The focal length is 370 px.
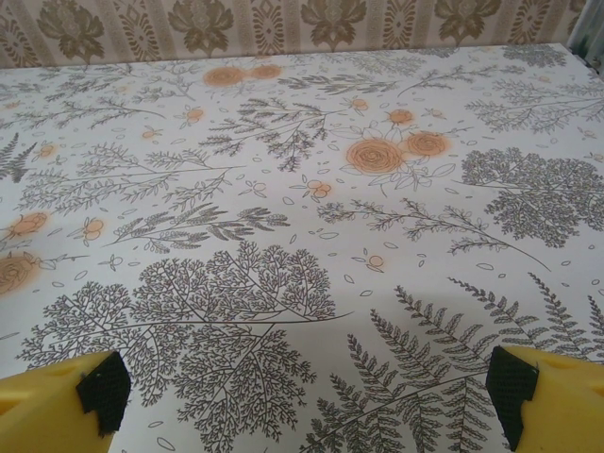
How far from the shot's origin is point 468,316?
0.596ft

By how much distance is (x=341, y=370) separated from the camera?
0.548 ft

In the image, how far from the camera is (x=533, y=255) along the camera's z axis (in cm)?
20.4

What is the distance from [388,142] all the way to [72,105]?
28.3cm

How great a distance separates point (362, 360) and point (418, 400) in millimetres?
28

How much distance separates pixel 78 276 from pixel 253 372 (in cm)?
11.8

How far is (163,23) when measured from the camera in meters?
0.390

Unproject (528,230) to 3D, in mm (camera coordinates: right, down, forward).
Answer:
(132, 3, 216)

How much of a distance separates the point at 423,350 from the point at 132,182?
0.215m

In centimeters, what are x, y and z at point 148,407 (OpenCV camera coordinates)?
(-6.8, 7.9, 16.0)

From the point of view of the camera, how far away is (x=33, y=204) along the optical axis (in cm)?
24.8

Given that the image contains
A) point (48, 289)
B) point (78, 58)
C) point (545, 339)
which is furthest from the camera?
point (78, 58)

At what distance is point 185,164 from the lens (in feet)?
0.880

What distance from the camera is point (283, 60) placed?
0.369 metres

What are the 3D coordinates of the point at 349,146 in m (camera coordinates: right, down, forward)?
(0.033, -0.059, 0.275)

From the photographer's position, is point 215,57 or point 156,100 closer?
point 156,100

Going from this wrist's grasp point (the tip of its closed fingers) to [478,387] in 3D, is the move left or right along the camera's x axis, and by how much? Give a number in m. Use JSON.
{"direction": "right", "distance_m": 0.075}

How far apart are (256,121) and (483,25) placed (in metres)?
0.286

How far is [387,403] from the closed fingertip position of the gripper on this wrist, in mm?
83

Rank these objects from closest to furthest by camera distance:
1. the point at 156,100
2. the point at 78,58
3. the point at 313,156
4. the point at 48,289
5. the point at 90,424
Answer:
the point at 90,424, the point at 48,289, the point at 313,156, the point at 156,100, the point at 78,58

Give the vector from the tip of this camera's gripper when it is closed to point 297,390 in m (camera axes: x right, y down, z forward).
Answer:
(-0.004, 0.037, 0.069)

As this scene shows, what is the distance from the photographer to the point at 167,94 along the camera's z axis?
0.336m

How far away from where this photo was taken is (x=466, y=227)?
21.9 centimetres

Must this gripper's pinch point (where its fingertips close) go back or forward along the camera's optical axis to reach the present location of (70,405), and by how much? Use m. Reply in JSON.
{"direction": "back", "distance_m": 0.021}

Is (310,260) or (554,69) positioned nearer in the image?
(310,260)

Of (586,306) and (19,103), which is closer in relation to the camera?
(586,306)

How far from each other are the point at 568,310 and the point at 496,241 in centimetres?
5.0
